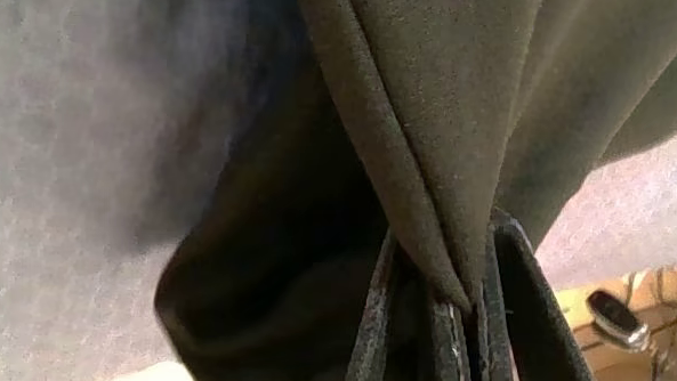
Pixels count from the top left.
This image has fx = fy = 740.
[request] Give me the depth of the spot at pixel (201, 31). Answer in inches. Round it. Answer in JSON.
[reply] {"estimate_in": 6}
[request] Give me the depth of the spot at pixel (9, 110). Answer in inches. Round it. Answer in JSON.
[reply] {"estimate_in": 6}
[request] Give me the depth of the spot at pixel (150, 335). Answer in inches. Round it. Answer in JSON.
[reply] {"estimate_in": 8}
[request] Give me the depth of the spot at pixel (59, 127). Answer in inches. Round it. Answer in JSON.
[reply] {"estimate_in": 6}
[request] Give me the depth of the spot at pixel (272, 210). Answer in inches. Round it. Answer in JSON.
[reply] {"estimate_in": 6}
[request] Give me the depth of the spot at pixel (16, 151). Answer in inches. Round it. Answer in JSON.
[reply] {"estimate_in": 6}
